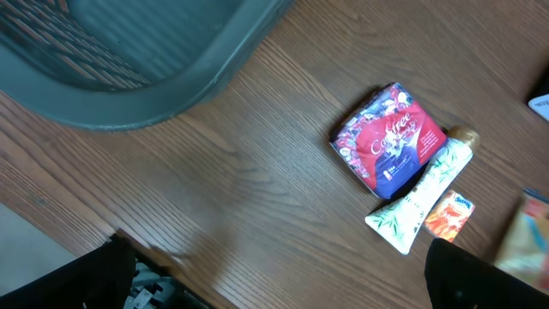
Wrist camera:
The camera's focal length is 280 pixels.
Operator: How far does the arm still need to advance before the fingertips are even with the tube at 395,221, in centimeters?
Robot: 25.4 cm more.
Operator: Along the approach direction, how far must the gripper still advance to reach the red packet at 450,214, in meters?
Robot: It's 0.268 m.
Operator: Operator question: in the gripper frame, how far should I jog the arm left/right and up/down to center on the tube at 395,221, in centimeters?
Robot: Aligning the claw with the tube at 395,221 in gripper coordinates takes 17.6 cm to the right and 19.5 cm down.
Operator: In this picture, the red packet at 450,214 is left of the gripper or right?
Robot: Right.
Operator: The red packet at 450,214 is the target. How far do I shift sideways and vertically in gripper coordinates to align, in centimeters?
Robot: It's 26.5 cm to the right and 19.2 cm down in the gripper's frame.
